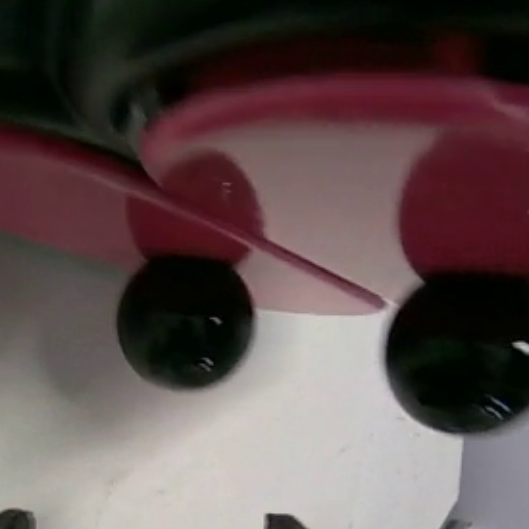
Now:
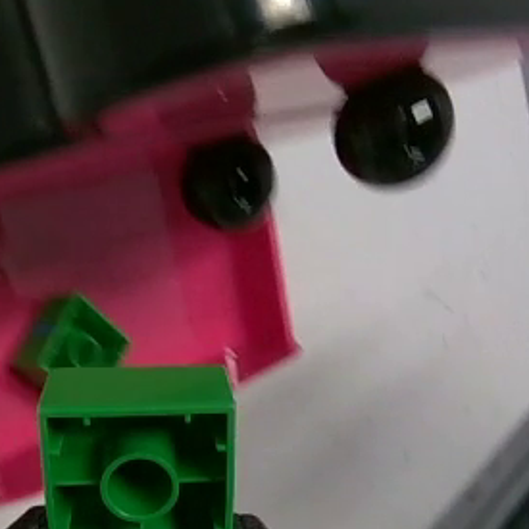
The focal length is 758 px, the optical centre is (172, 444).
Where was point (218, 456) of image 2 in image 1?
moved
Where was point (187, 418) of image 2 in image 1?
moved
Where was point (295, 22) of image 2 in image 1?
moved
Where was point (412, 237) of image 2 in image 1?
hidden
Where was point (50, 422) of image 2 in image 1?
moved
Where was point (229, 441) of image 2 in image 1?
moved
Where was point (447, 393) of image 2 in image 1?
[392, 520]
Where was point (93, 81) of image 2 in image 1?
moved
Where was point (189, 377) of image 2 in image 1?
moved
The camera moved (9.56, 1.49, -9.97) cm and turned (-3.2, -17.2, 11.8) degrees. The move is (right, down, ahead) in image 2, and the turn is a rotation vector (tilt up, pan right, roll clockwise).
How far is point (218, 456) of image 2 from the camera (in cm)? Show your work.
Match in image 1: it moved, so can't triangulate
Estimated depth ≈ 13.2 cm
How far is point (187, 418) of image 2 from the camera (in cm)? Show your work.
Match in image 1: it moved, so can't triangulate
Estimated depth ≈ 12.8 cm
